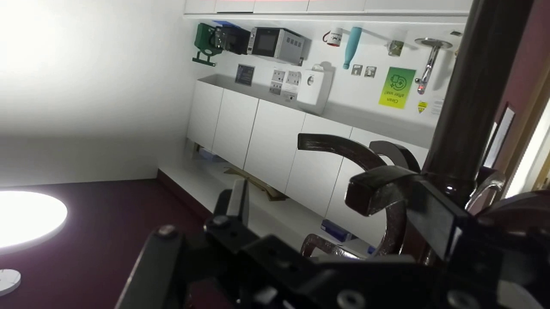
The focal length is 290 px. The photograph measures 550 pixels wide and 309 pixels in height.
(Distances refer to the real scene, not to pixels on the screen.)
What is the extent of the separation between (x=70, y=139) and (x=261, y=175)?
1.948 metres

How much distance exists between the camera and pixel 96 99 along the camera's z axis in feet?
9.667

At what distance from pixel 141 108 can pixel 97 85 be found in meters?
0.471

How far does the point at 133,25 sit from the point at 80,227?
6.475 feet

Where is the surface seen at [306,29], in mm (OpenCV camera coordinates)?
(288, -997, 2355)

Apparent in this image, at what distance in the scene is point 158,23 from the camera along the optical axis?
10.130 feet

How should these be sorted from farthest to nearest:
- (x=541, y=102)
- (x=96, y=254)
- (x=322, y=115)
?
(x=541, y=102) > (x=322, y=115) > (x=96, y=254)

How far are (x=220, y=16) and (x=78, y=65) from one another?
4.643 ft

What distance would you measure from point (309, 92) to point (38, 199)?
214.7 cm

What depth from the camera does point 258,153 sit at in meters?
2.808

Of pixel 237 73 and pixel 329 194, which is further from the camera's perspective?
pixel 237 73

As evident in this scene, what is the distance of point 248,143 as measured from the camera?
9.517ft

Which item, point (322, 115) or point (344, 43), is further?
point (322, 115)

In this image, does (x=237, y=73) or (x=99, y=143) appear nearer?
(x=99, y=143)

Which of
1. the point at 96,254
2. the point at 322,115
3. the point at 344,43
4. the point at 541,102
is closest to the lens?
the point at 96,254

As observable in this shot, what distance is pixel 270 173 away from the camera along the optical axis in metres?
2.698

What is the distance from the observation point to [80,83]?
9.279 feet

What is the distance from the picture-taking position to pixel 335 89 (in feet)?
8.366

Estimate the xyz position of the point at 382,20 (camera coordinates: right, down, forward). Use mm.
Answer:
(641, -770, 1690)

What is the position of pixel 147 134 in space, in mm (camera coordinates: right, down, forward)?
(-1413, -226, 3382)

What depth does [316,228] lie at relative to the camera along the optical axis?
2426mm

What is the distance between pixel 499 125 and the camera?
1676 mm

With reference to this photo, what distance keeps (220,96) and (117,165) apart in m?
1.387
